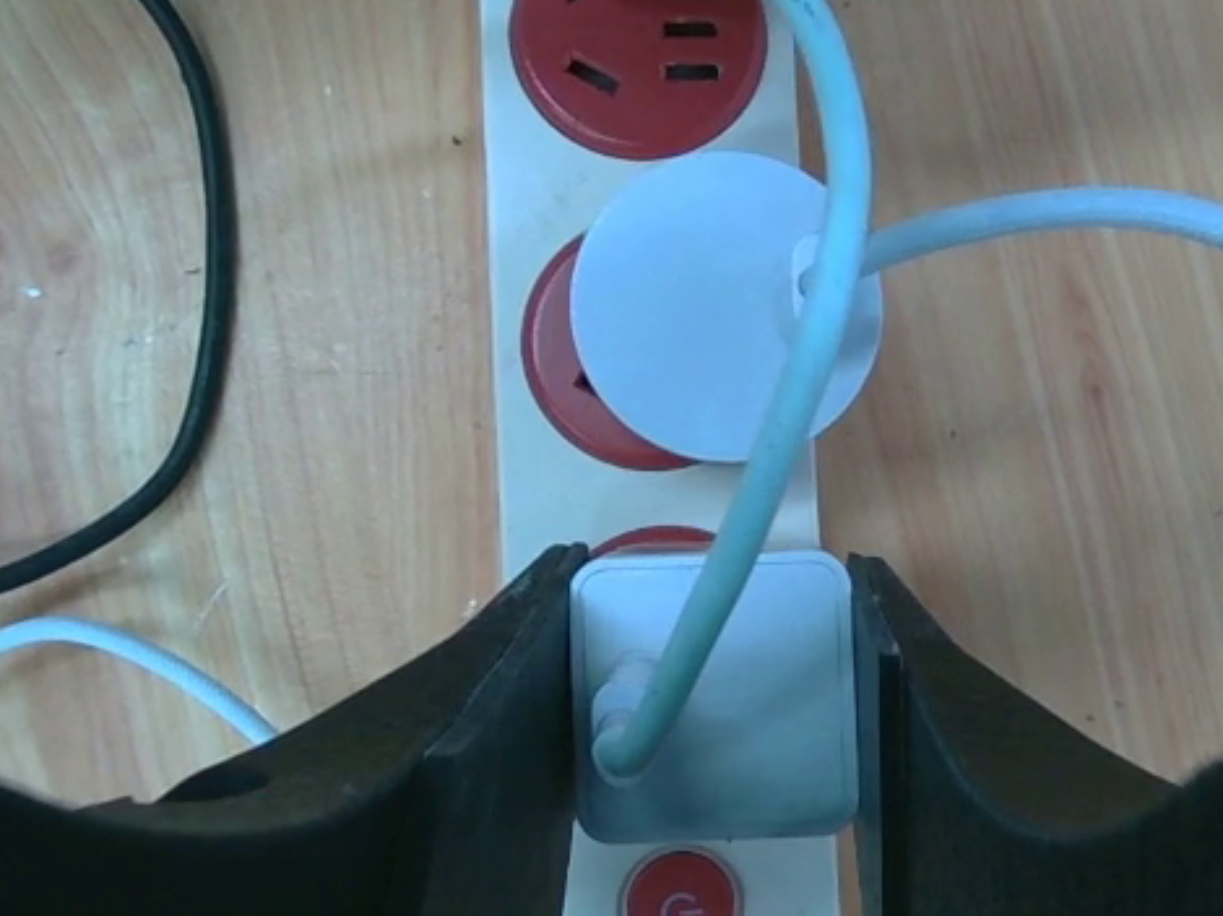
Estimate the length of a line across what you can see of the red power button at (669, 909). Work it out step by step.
Actual span: about 1.7 cm
Edge pixels: (620, 909), (742, 909)
Span in the image = 742 - 620 = 122 px
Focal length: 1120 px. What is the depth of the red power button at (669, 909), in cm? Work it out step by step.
Distance from the camera = focal length * actual span / span in the image = 1120 * 1.7 / 122 = 15.6 cm
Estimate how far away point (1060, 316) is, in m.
0.199
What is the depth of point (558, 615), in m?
0.123
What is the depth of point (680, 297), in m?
0.123
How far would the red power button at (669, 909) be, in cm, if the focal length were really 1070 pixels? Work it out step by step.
Distance from the camera = focal length * actual span / span in the image = 1070 * 1.7 / 122 = 14.9 cm
